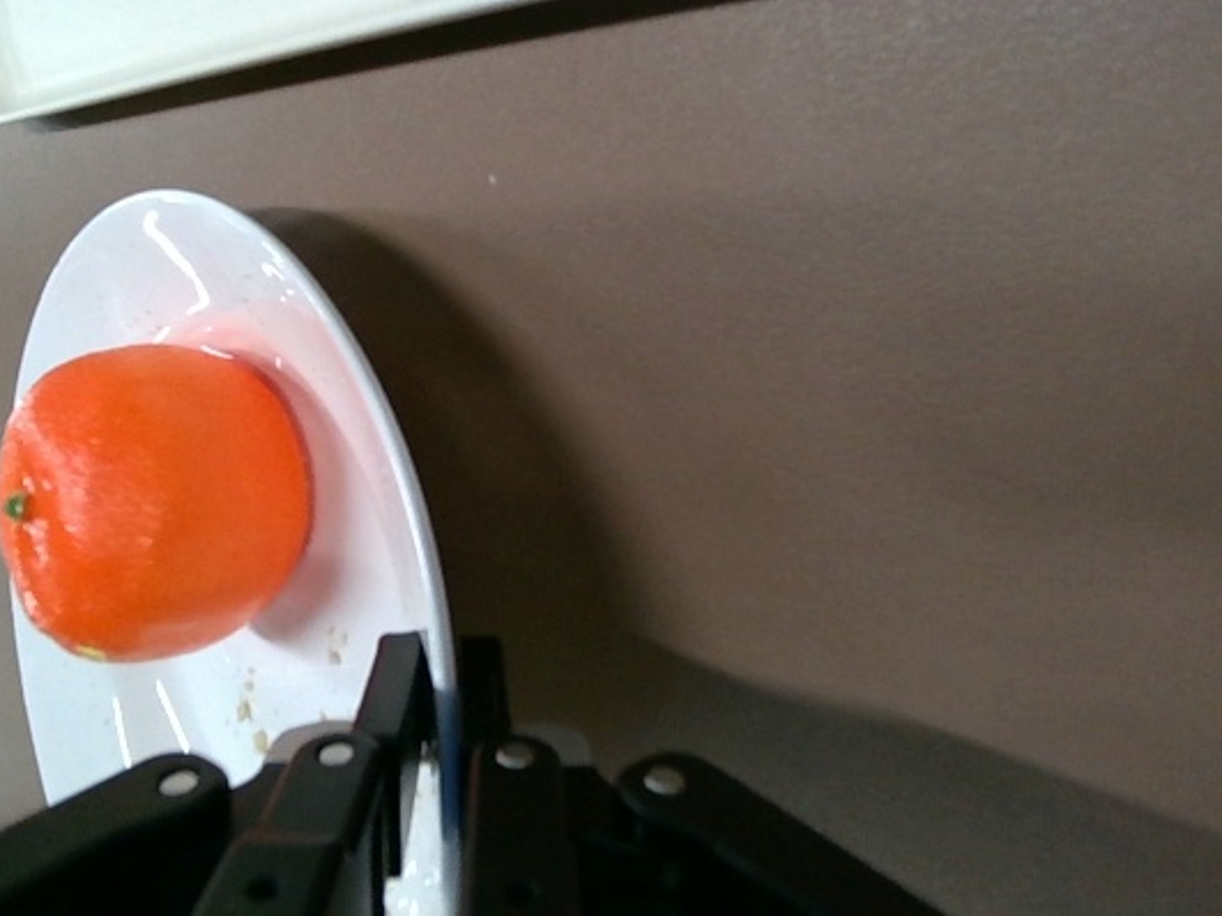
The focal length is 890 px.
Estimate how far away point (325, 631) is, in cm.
21.8
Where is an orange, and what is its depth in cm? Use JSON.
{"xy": [150, 472], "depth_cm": 17.9}
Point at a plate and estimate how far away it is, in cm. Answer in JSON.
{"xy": [166, 270], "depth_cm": 20.3}
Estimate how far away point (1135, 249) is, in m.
0.102
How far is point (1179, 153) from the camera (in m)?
0.098
